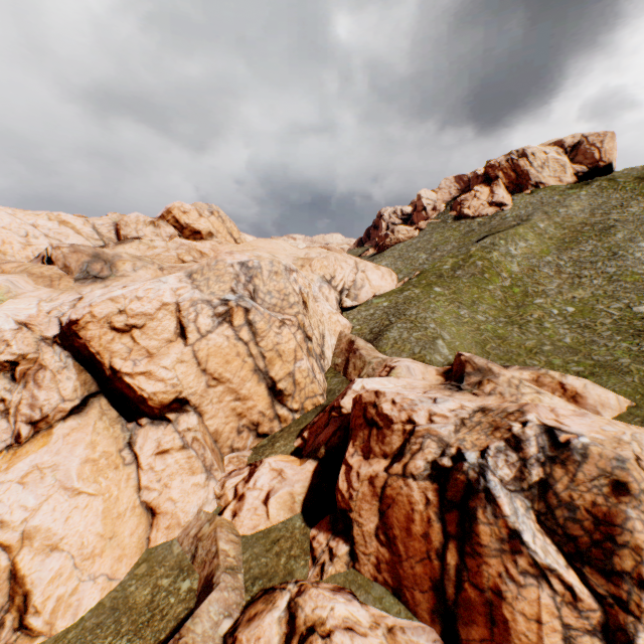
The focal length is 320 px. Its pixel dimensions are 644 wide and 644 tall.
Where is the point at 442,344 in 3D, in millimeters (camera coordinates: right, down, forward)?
(12358, 2327, 33094)

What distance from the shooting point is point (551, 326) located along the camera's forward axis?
34.3m

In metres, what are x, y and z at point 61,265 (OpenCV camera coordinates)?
(-24.68, -5.39, 30.55)

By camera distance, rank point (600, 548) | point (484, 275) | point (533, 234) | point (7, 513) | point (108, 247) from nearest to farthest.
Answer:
point (600, 548)
point (7, 513)
point (108, 247)
point (484, 275)
point (533, 234)

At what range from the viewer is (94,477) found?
1902 cm

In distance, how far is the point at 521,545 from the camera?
1110 cm

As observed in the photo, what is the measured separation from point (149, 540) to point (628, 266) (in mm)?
56287

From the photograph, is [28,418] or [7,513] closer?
[7,513]

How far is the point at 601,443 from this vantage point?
12234 mm

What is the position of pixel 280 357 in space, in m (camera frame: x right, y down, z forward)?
(-3.54, 3.03, 27.30)

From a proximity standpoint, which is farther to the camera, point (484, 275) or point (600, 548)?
point (484, 275)

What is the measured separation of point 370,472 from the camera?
16.2 meters

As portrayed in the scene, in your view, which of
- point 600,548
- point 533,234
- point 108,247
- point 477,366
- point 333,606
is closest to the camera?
point 600,548

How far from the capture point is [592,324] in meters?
32.7

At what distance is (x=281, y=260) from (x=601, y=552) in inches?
1132

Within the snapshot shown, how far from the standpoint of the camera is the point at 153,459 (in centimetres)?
2105

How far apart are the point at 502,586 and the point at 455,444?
506 centimetres

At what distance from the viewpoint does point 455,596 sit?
39.0 feet

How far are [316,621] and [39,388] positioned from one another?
20.7 meters

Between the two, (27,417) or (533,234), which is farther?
(533,234)

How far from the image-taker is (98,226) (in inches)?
1693

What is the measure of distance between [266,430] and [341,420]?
312 inches

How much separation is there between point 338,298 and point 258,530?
30382 mm
